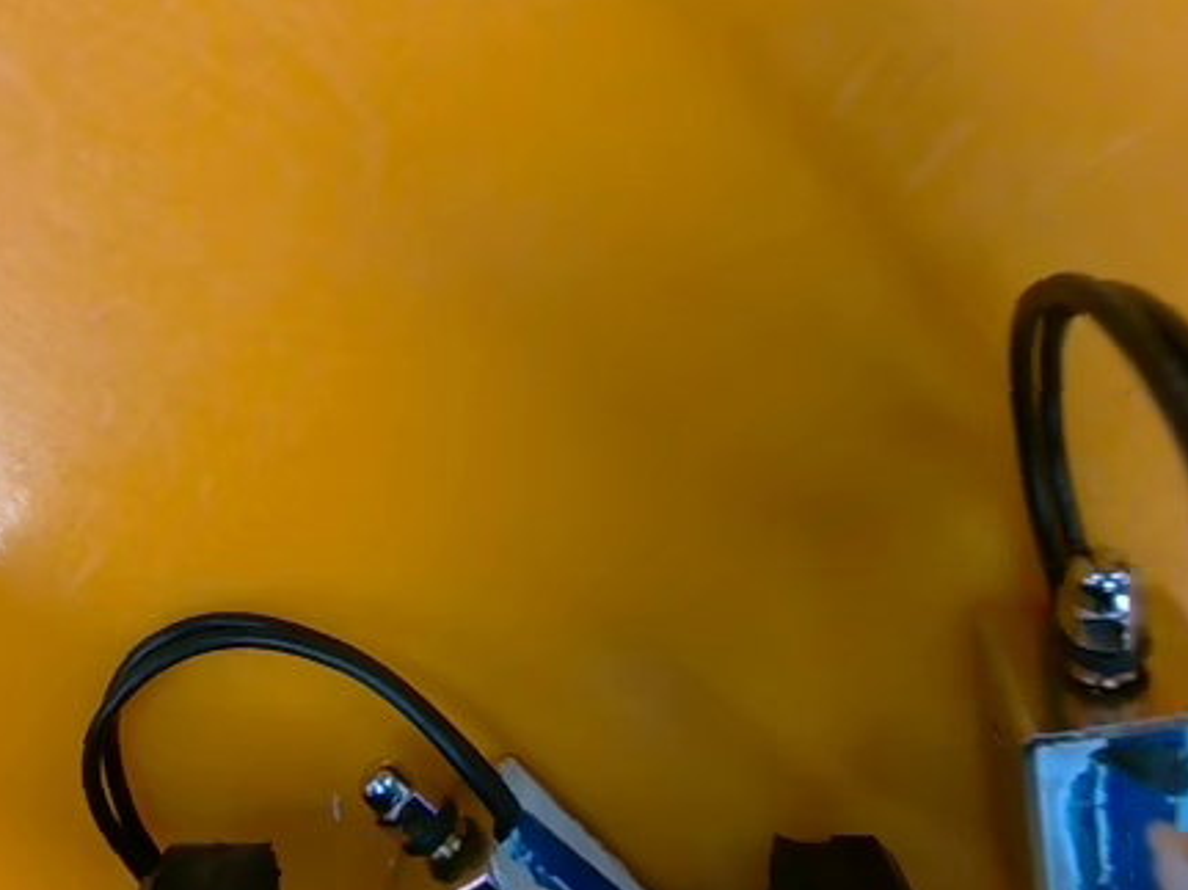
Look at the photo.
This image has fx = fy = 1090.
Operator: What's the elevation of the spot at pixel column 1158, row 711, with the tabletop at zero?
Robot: Approx. 0.7 inches.
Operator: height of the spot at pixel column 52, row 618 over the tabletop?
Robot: Approx. 0.0 inches.
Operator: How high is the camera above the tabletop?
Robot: Approx. 3.1 inches.
